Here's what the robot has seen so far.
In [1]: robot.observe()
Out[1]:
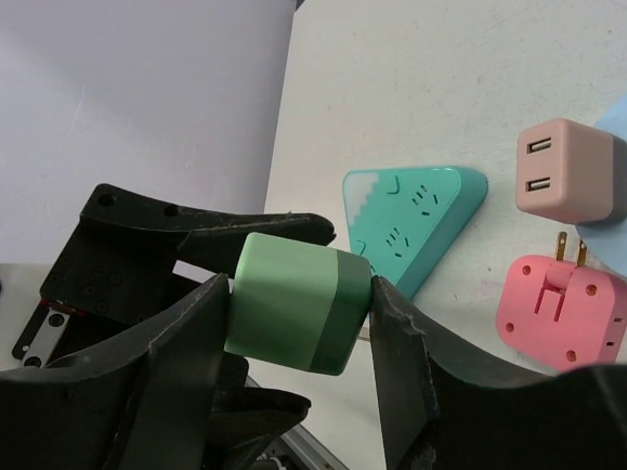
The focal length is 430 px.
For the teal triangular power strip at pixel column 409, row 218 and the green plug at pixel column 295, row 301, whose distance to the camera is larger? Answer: The farther one is the teal triangular power strip.
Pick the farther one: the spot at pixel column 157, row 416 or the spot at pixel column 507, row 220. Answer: The farther one is the spot at pixel column 507, row 220.
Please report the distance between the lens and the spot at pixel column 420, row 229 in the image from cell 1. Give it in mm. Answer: Roughly 319 mm from the viewpoint.
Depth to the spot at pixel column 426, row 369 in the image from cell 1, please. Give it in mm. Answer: About 77 mm.
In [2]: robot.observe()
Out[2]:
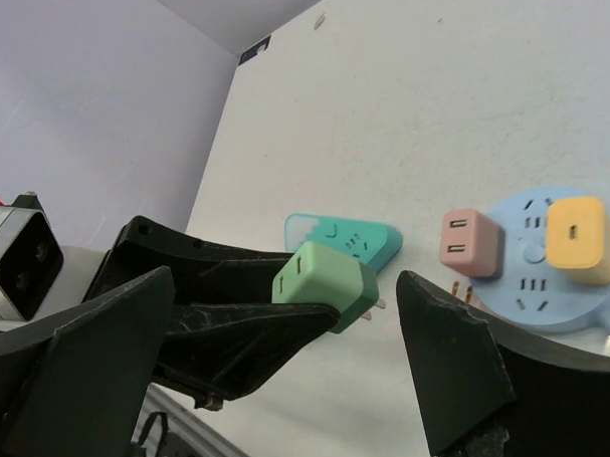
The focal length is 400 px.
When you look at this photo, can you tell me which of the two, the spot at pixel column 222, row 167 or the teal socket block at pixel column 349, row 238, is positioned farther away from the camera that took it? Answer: The spot at pixel column 222, row 167, it's more distant.
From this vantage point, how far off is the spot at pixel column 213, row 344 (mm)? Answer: I'd say 209 mm.
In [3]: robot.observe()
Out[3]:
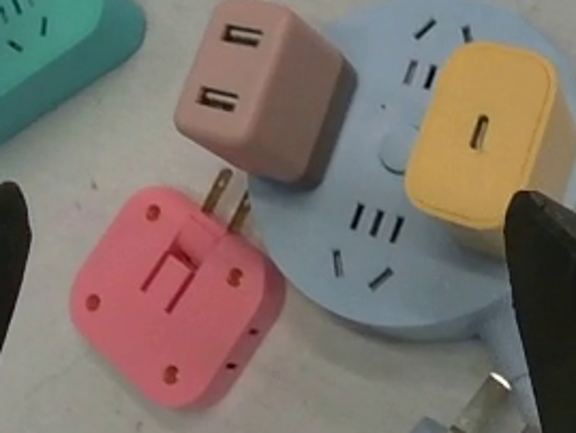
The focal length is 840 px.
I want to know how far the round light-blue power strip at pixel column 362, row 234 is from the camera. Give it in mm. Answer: 238 mm or so.
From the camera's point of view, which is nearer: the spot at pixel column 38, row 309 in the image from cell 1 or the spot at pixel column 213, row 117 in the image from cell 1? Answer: The closer one is the spot at pixel column 38, row 309 in the image from cell 1.
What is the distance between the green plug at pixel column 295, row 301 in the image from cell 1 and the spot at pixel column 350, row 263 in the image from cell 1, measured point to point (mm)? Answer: Roughly 22 mm.
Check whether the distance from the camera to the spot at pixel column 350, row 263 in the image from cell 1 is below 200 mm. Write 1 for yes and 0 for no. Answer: 1
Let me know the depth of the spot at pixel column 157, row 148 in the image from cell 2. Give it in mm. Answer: Roughly 795 mm from the viewpoint.
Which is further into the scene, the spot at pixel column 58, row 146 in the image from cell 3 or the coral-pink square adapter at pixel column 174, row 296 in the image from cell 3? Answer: The spot at pixel column 58, row 146 in the image from cell 3 lies farther out.
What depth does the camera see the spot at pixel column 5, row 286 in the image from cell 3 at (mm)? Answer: The spot at pixel column 5, row 286 in the image from cell 3 sits about 144 mm away.
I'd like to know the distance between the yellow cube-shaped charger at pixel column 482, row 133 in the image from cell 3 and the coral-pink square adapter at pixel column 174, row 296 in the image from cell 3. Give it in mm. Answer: Straight line: 126 mm.
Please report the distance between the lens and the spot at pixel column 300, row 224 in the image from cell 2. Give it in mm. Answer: Around 442 mm.
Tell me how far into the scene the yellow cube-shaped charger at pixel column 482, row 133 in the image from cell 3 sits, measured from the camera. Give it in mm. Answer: It's about 187 mm away.
